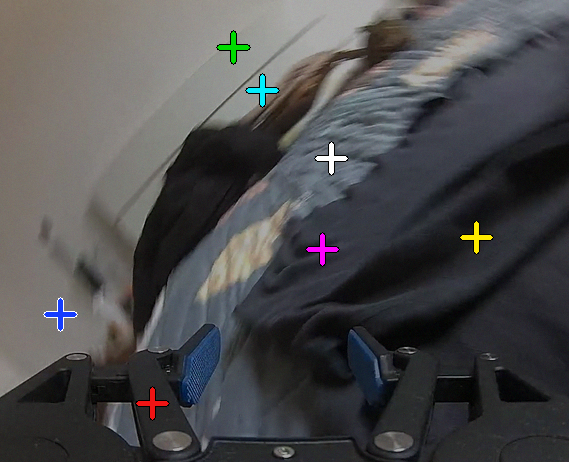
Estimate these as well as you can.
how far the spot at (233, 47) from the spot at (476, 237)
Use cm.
154.5 centimeters
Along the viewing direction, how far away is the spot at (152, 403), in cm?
7.3 centimeters
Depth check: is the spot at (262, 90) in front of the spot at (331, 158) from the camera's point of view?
no
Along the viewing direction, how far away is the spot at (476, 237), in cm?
20.8 centimeters
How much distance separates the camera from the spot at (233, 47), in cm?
149.2 centimeters
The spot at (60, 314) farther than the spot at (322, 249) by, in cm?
130.1 centimeters
